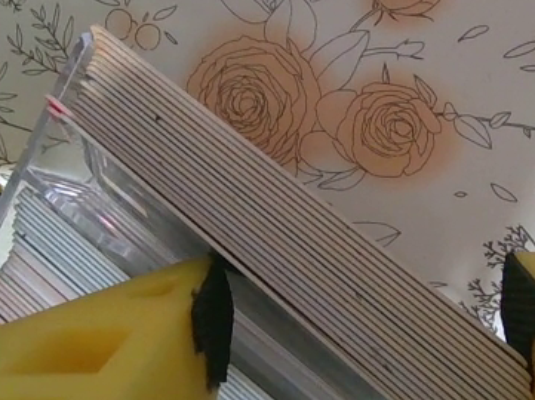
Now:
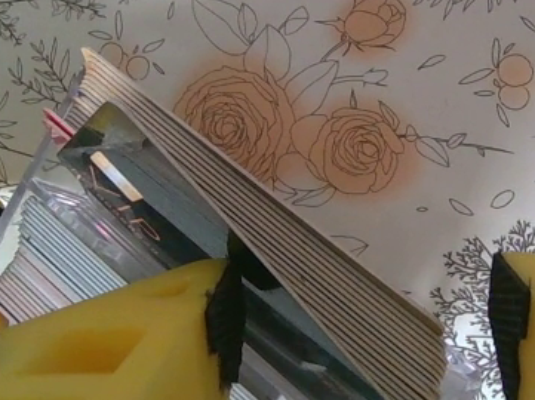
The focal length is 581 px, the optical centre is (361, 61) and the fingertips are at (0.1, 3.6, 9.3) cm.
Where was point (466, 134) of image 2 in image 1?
[510, 112]
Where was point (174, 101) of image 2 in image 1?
[188, 73]
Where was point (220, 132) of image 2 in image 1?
[238, 108]
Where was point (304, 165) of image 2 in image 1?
[331, 144]
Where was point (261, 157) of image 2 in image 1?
[283, 136]
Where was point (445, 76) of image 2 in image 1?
[488, 48]
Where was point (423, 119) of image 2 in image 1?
[463, 96]
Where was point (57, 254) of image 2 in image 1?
[55, 251]
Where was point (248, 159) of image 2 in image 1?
[269, 137]
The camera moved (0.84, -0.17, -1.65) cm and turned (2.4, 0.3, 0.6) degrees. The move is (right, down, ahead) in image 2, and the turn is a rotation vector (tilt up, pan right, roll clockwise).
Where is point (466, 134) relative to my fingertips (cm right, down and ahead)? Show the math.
In image 1: (510, 112)
Lens distortion: small
With the camera's turn undone = (510, 112) rotated by (-2.4, -0.3, -0.6) degrees = (508, 135)
Disparity in x = 508 - 466 = 42 px
Pixels from centre = 508 - 361 = 147 px
Depth = (focal length * move right - pixels from centre * move ahead) / disparity = (581 * 0.84 - 147 * (-1.65)) / 42 = (488.04 - (-242.55)) / 42 = 730.59 / 42 = 17.4 cm
Right of the camera = (x - centre x) * depth / focal length = (466 - 361) * 17.4 / 581 = 3.1 cm
Down from the camera = (y - centre y) * depth / focal length = (134 - 61) * 17.4 / 581 = 2.2 cm
Offset = (right, down, depth) - fingertips = (3.1, 2.2, 17.4) - (0.1, 3.6, 9.3) = (3.0, -1.4, 8.1) cm
Would the fingertips close on that exact spot? no
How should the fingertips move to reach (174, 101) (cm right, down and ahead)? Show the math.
In image 1: (188, 73)
Lens distortion: small
With the camera's turn undone = (188, 73) rotated by (-2.4, -0.3, -0.6) degrees = (185, 99)
Disparity in x = 185 - 174 = 11 px
Pixels from centre = 185 - 361 = -176 px
Depth = (focal length * move right - pixels from centre * move ahead) / disparity = (581 * 0.84 - (-176) * (-1.65)) / 11 = (488.04 - 290.4) / 11 = 197.64 / 11 = 18.0 cm
Right of the camera = (x - centre x) * depth / focal length = (174 - 361) * 18.0 / 581 = -5.8 cm
Down from the camera = (y - centre y) * depth / focal length = (101 - 61) * 18.0 / 581 = 1.2 cm
Offset = (right, down, depth) - fingertips = (-5.8, 1.2, 18.0) - (0.1, 3.6, 9.3) = (-5.9, -2.4, 8.7) cm
Would the fingertips close on that exact spot? no
